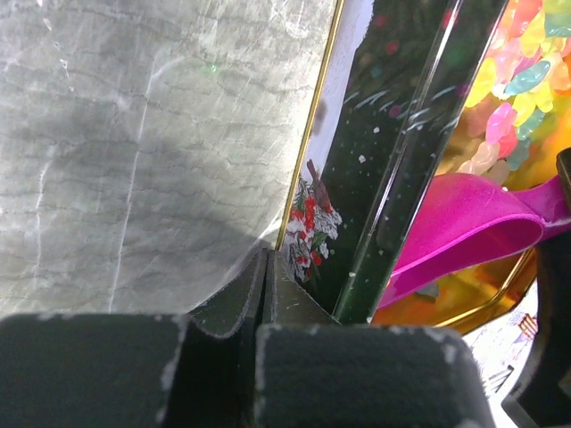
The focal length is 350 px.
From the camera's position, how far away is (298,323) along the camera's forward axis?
0.075 metres

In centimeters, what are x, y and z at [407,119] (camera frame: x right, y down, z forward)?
(3.1, -2.5, 8.9)

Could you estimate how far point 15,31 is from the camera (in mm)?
76

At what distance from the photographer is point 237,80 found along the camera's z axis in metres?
0.109

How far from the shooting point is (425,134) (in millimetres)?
88

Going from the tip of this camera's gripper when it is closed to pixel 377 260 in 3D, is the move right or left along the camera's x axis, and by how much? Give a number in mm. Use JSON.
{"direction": "right", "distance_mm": 34}

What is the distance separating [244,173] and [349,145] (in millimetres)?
40

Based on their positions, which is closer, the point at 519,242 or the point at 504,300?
the point at 519,242

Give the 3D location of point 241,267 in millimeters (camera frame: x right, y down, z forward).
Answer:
(-18, 22, 150)

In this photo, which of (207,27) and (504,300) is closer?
(207,27)

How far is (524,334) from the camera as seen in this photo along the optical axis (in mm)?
610

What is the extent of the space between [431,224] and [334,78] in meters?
0.069

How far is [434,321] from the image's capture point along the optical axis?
199mm

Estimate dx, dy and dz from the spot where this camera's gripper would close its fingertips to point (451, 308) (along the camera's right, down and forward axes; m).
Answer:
(0.106, 0.038, 0.059)

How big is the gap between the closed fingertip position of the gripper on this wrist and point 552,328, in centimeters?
13.0

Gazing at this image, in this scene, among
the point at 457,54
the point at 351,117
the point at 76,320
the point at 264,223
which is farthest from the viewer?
the point at 264,223

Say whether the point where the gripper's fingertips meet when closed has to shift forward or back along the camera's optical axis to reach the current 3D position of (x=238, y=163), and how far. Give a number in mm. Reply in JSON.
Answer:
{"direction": "back", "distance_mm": 25}

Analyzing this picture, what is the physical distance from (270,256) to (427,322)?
0.117 meters

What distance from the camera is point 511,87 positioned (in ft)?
0.530

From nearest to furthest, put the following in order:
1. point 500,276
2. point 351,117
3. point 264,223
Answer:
point 351,117, point 264,223, point 500,276

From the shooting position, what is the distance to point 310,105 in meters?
0.129

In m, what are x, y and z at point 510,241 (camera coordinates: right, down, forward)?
(0.104, 0.012, 0.160)

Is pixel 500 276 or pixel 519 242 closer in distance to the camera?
pixel 519 242

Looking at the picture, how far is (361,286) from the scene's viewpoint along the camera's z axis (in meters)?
0.111

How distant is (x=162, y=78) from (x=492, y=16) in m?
0.083

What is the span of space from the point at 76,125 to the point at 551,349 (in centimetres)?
19.8

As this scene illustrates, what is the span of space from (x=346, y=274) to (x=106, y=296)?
0.272 ft
